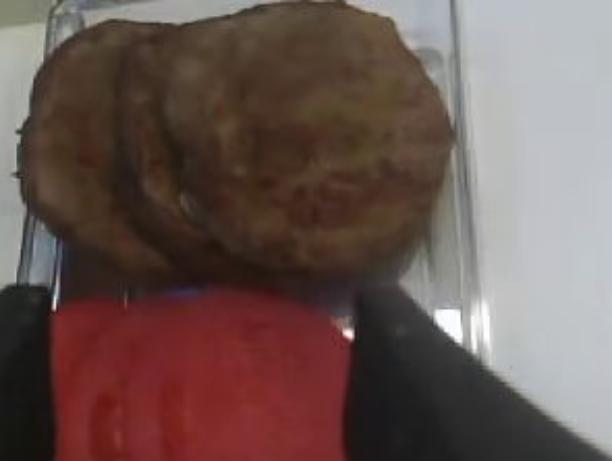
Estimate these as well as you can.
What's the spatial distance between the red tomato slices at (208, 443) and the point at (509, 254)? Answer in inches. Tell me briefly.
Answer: Roughly 4.3 in.
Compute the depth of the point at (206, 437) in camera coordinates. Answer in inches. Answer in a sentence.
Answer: It's roughly 11.0 in from the lens.
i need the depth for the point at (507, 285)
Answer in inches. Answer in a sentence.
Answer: Its depth is about 12.5 in.
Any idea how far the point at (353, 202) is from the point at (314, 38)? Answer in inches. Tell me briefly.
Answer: 2.1 in or so.
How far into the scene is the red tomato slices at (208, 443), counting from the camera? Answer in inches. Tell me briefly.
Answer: 11.0 in from the camera.
